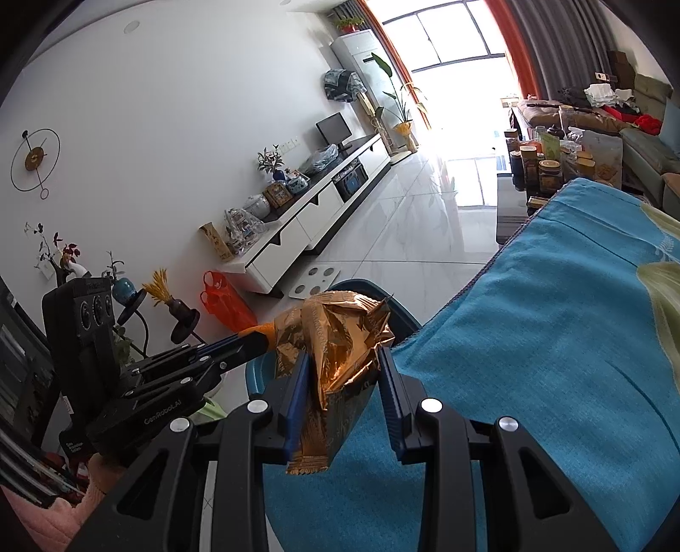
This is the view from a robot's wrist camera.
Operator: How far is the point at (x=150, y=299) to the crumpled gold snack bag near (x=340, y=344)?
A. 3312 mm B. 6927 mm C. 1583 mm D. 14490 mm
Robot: C
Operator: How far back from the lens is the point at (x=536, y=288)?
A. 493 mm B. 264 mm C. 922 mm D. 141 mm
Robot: D
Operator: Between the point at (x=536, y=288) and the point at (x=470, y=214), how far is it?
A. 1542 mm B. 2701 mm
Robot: A
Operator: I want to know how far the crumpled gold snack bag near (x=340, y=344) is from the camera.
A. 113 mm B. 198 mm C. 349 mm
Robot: A
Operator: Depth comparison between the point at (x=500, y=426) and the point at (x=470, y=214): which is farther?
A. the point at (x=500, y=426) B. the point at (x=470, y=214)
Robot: B
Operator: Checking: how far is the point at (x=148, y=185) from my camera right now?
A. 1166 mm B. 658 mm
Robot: A
